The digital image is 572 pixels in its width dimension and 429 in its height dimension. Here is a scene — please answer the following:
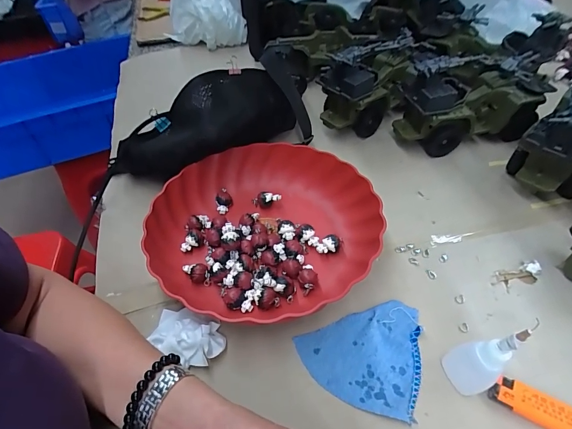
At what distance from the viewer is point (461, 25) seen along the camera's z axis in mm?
590

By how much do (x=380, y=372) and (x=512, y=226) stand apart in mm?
241

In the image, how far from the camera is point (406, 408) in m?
0.278

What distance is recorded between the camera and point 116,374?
0.864 feet

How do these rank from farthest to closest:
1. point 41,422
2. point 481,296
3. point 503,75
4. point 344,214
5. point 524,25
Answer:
point 524,25 > point 503,75 > point 344,214 > point 481,296 > point 41,422

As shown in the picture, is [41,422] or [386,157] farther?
[386,157]

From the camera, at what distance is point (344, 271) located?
0.361 m

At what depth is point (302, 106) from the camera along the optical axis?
53.7 cm

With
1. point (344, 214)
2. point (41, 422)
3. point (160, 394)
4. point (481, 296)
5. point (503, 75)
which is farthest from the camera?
point (503, 75)

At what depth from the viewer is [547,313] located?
1.112ft

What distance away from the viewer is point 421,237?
394mm

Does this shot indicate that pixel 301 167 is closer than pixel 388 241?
No

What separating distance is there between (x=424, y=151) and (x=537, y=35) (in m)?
0.239

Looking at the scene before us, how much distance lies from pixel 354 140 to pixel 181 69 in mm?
456

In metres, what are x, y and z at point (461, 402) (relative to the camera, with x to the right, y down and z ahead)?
(0.144, 0.155, 0.288)

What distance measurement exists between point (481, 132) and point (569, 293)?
0.243 metres

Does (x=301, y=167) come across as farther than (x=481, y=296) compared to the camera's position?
Yes

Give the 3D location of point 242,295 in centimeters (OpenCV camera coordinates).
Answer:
(-4.3, 8.0, 33.8)

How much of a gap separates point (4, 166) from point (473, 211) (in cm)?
102.1

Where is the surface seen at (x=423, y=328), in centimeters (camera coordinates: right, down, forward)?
(12.6, 10.5, 32.4)

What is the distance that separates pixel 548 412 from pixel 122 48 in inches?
46.60

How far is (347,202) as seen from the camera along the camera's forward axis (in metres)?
0.418

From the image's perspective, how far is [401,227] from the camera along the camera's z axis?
15.82 inches
